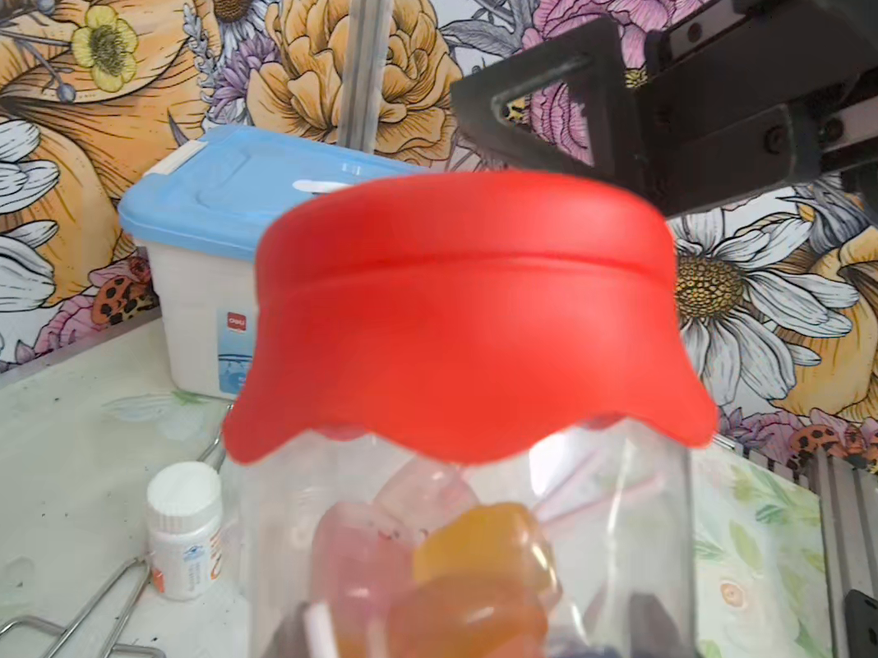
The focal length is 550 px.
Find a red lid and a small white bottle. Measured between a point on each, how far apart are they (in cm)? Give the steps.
Red lid: pixel (471, 304), depth ~ 6.3 cm
Small white bottle: pixel (186, 489), depth ~ 35.0 cm
Gap in the image plane ~ 21.0 cm
Depth gap = 35.0 - 6.3 = 28.7 cm
Distance = sqrt(gap in the image plane**2 + depth gap**2) = sqrt(21.0**2 + 28.7**2) = 35.6 cm
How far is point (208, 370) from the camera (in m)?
0.502
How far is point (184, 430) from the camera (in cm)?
49.3
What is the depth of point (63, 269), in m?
0.534
